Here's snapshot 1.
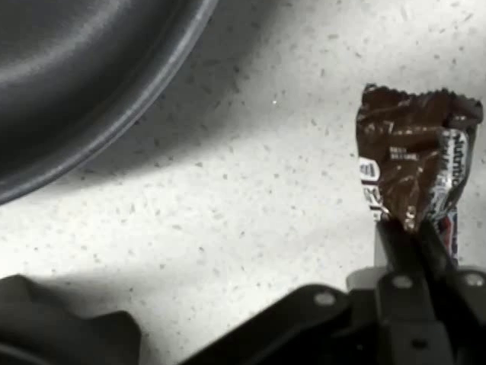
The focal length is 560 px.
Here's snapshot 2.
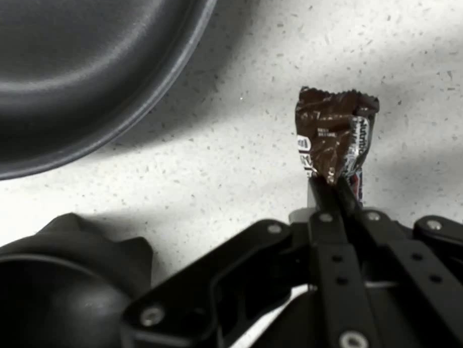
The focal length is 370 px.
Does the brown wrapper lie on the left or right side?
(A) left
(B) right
(B)
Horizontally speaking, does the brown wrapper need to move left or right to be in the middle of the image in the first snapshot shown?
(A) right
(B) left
(B)
